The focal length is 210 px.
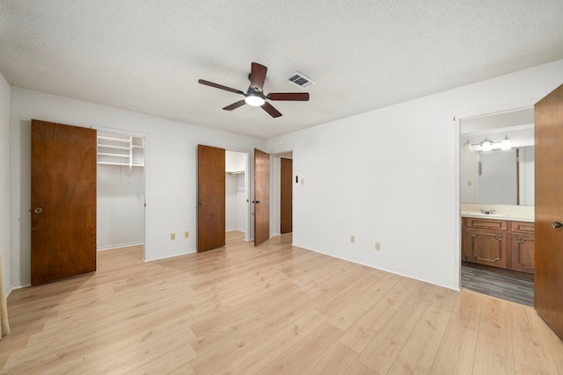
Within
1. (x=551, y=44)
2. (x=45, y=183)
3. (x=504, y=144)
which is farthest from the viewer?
(x=504, y=144)

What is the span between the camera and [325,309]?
2.10 meters

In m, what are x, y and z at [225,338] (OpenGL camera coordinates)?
(-0.46, -1.23, -1.69)

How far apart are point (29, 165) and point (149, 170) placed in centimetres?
131

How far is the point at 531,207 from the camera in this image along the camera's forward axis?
10.1 ft

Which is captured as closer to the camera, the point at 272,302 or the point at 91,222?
the point at 272,302

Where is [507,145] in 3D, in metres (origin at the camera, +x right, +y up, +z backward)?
(3.60, 0.67, -3.30)

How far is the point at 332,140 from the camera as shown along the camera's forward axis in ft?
12.5

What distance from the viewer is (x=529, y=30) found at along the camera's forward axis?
1591 millimetres

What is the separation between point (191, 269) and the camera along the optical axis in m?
3.14

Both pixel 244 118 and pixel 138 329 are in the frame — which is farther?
pixel 244 118

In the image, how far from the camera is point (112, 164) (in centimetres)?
418

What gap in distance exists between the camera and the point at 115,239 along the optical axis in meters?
4.26

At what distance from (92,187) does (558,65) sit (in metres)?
5.56

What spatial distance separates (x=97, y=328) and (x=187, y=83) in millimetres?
2601

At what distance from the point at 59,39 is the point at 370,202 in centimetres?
389

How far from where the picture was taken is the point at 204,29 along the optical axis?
1.61 metres

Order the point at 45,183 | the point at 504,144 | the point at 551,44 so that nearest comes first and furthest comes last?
the point at 551,44, the point at 45,183, the point at 504,144

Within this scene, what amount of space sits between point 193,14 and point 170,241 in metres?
3.46

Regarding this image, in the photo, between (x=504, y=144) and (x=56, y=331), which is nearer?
(x=56, y=331)

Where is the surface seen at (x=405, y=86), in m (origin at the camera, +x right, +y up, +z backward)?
(1.48, 1.22, -2.49)

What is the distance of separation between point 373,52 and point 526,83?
171 centimetres

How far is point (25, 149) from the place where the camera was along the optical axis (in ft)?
8.61
